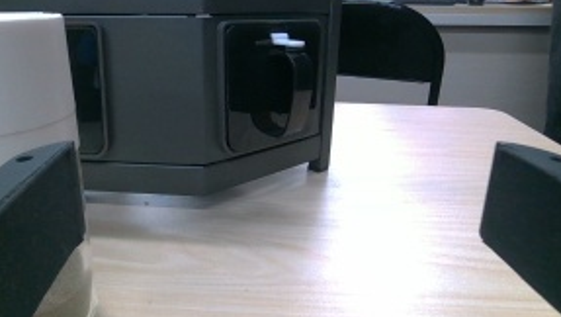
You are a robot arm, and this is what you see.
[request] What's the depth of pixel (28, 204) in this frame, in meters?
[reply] 0.071 m
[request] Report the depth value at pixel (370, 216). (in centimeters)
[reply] 28.7 cm
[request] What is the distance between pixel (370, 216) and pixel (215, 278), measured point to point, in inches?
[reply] 4.6 in
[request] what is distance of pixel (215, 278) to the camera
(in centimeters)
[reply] 21.6 cm
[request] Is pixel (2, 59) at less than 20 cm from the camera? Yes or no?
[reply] yes
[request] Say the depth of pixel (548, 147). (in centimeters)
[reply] 44.1 cm
